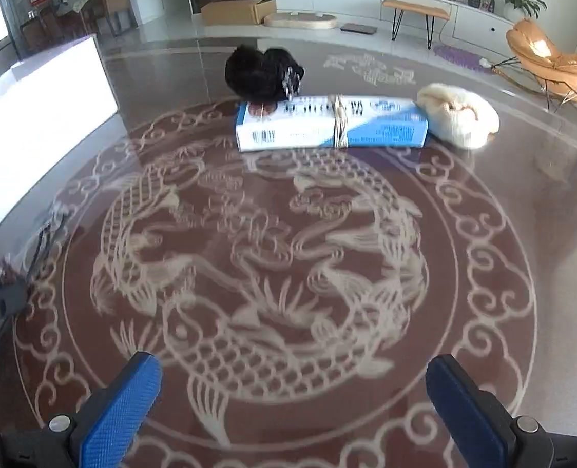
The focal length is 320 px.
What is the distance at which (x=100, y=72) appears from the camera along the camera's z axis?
0.859 ft

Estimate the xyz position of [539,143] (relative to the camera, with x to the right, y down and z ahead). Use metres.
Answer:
(0.259, -0.103, 0.242)

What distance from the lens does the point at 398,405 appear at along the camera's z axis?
116 mm

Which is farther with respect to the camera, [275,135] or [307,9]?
[307,9]

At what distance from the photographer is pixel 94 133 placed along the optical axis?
0.28 m

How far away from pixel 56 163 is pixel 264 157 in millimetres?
226

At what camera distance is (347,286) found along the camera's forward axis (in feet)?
0.51

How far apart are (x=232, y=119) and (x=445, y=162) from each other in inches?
7.06

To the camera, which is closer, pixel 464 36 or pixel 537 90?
pixel 537 90

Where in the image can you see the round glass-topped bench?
(568, 271)

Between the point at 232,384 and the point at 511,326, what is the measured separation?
0.479 ft

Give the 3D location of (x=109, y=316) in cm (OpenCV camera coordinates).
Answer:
(-10.0, 4.3, 15.0)

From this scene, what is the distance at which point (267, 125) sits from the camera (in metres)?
0.21

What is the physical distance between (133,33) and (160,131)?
12.950 feet

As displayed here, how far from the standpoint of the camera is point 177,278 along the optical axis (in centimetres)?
16.3

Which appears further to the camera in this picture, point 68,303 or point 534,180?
point 534,180

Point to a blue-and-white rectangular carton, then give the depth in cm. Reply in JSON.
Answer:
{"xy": [328, 121], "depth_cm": 21.2}

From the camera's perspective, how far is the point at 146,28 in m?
2.95

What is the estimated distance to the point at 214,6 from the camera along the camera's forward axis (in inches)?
89.26
